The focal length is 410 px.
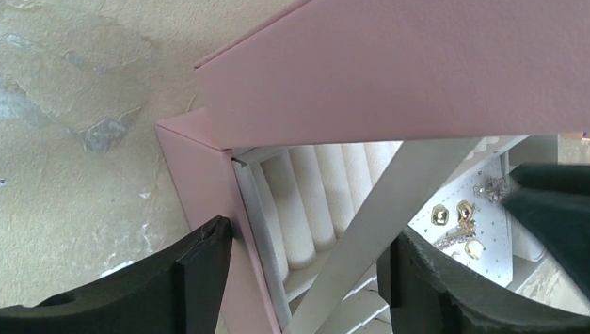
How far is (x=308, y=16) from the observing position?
0.089 m

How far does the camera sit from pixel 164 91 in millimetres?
196

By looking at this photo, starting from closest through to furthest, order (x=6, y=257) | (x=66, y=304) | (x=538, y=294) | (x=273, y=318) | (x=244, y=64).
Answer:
1. (x=66, y=304)
2. (x=244, y=64)
3. (x=273, y=318)
4. (x=6, y=257)
5. (x=538, y=294)

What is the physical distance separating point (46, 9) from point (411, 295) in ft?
0.559

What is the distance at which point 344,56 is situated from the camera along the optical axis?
0.086 metres

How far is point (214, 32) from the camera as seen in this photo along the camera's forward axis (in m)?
0.203

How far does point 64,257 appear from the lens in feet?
0.612

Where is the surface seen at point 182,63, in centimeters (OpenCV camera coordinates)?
(-5.4, -5.0, 19.8)

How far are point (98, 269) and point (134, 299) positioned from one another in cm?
13.5

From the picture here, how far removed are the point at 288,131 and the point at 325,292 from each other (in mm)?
53

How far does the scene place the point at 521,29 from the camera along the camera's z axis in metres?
0.057

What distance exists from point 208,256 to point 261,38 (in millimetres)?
62

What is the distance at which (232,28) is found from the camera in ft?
0.682

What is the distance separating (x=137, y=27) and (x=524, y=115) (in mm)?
171

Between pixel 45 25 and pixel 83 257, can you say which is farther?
pixel 83 257

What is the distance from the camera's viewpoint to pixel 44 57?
0.551 feet

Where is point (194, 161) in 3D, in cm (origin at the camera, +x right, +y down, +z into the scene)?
(-4.0, -0.2, 16.5)

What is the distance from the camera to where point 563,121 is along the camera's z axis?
5.7 cm

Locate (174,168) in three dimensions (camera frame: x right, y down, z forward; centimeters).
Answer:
(-5.6, 0.1, 19.5)

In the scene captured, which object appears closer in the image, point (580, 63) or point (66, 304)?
point (580, 63)

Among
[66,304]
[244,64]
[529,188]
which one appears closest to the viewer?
[66,304]

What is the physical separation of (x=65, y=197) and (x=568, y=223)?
220mm

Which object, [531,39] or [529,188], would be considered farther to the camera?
[529,188]
